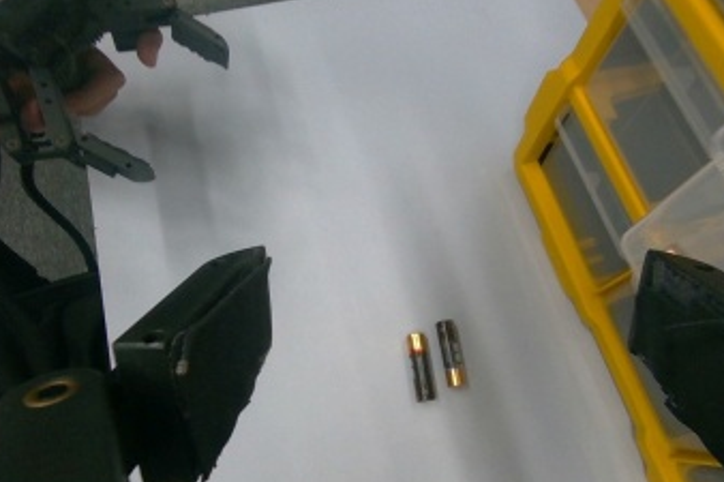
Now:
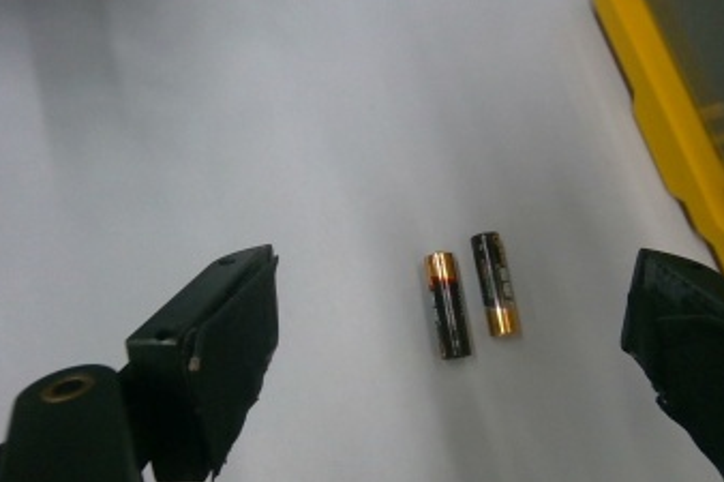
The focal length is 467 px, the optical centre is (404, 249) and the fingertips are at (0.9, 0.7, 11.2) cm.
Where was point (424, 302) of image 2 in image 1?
[405, 364]
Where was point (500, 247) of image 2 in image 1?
[454, 329]
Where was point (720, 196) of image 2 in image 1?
[590, 297]
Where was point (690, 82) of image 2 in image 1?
[572, 224]
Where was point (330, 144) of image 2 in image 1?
[346, 261]
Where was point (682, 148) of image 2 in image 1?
[568, 266]
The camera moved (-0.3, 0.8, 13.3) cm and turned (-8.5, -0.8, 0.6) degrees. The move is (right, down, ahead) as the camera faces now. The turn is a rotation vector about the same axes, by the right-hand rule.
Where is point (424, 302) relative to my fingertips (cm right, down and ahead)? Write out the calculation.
Match in image 1: (405, 364)
Lens distortion: small, but the parallax is too slight for a reliable depth
Depth ≈ 22.7 cm
Right of the camera = (x - centre x) * depth / focal length = (424 - 404) * 22.7 / 467 = 1.0 cm
Down from the camera = (y - centre y) * depth / focal length = (302 - 249) * 22.7 / 467 = 2.6 cm
Offset = (right, down, depth) - fingertips = (1.0, 2.6, 22.7) - (0.9, 0.7, 11.2) = (0.1, 1.9, 11.5) cm
Between the fingers? no
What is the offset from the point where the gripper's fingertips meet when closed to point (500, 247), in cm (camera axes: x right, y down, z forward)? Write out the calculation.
Match in image 1: (454, 329)
Lens distortion: small
Corrected for the turn = (454, 329) rotated by (8.5, 0.8, -0.6) degrees = (460, 258)
Disparity in x = 460 - 500 = -40 px
Pixels from centre = 460 - 404 = 56 px
Depth = (focal length * move right - pixels from centre * move ahead) / disparity = (467 * (-0.3) - 56 * 13.3) / (-40) = (-140.1 - 744.8) / (-40) = -884.9 / (-40) = 22.1 cm
Right of the camera = (x - centre x) * depth / focal length = (500 - 404) * 22.1 / 467 = 4.5 cm
Down from the camera = (y - centre y) * depth / focal length = (247 - 249) * 22.1 / 467 = -0.1 cm
Offset = (right, down, depth) - fingertips = (4.5, -0.1, 22.1) - (0.9, 0.7, 11.2) = (3.6, -0.8, 10.9) cm
Between the fingers? no
